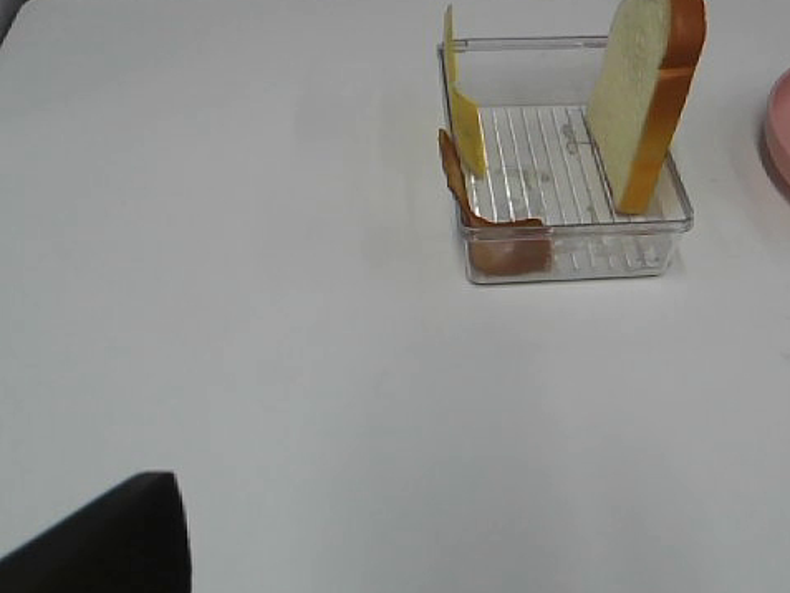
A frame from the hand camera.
For the cheese slice at 466,126 versus the bread slice at 658,30 in the camera frame, the vertical direction is down.
Which way the bread slice at 658,30 moves to reach the cheese slice at 466,126, left or right in the image: left.
